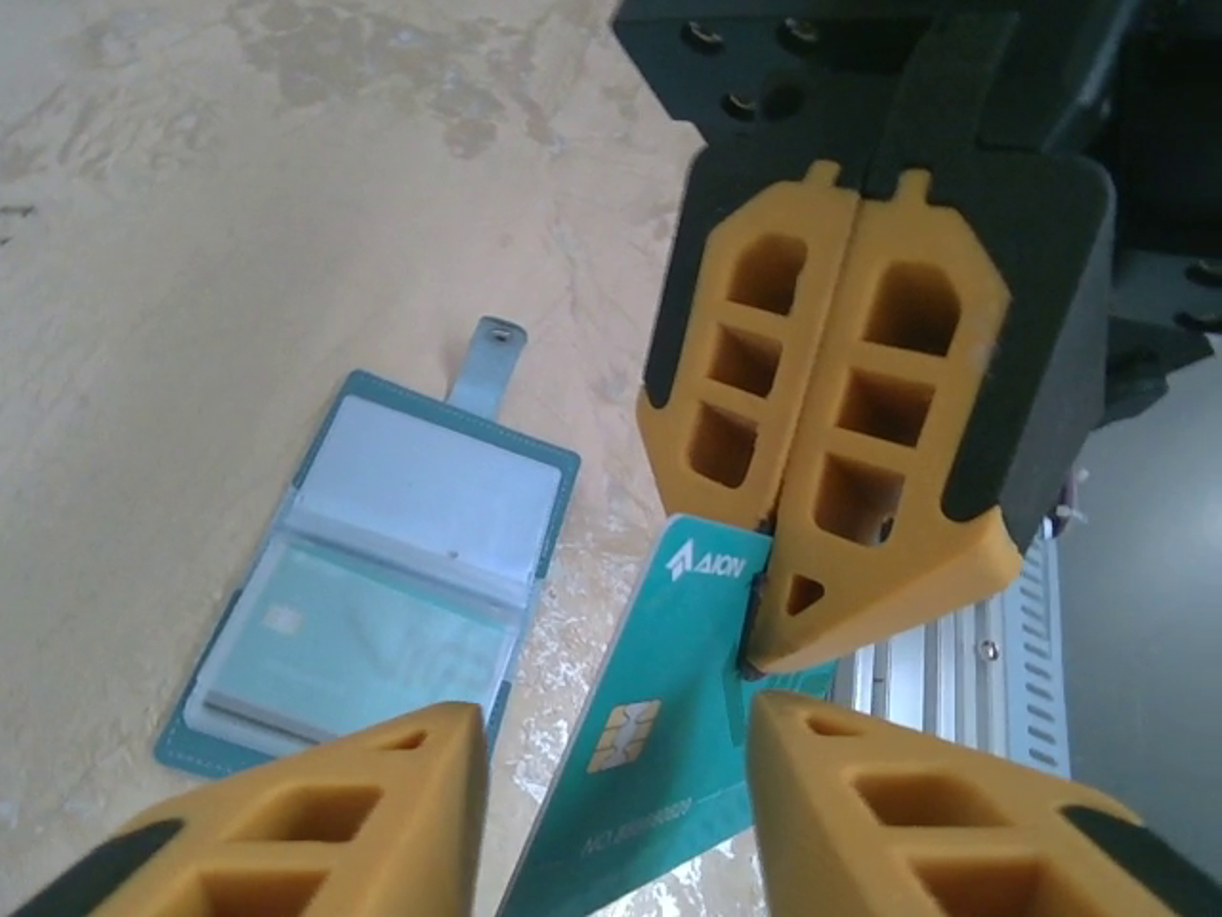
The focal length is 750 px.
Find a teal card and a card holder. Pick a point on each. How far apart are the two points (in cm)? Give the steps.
Teal card: at (646, 793), depth ≈ 9.5 cm
Card holder: at (384, 602), depth ≈ 27.1 cm
Gap across the image ≈ 8.6 cm
Depth gap = 27.1 - 9.5 = 17.6 cm
Straight-line distance = sqrt(gap across the image^2 + depth gap^2) = sqrt(8.6^2 + 17.6^2) = 19.6 cm
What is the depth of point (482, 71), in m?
0.43
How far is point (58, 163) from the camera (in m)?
0.31
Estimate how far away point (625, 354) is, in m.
0.38
